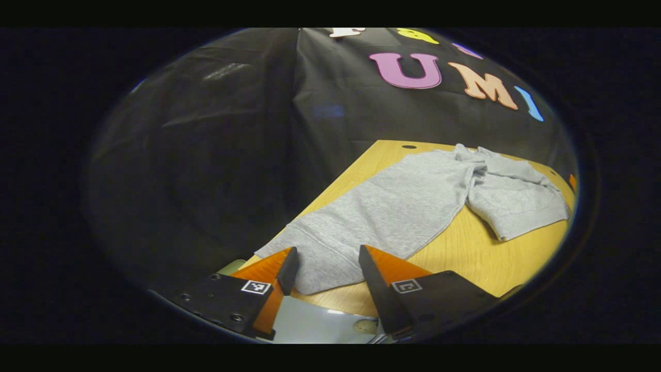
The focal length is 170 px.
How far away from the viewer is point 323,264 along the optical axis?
13.8 cm

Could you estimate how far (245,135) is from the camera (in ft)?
1.529

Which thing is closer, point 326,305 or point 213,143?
point 326,305

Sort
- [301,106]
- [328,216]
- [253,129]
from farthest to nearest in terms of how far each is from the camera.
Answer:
[301,106] > [253,129] > [328,216]

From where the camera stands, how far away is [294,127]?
708 mm

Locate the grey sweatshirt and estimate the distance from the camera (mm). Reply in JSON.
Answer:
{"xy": [413, 206], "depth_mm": 202}

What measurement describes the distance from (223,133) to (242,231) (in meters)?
0.397

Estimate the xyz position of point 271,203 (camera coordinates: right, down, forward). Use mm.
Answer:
(-250, 68, 663)

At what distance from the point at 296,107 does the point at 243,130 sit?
33.3cm

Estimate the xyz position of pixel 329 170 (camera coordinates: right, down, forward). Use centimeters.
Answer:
(-0.7, -11.4, 87.3)

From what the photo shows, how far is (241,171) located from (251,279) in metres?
0.504

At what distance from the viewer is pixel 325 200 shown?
249 mm

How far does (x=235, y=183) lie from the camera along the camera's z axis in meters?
0.484

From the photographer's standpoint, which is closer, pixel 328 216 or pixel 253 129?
pixel 328 216

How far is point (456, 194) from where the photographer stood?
8.24 inches

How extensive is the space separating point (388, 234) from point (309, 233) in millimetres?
87

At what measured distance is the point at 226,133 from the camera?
0.401m

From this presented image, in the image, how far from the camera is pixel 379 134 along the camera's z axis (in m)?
0.688
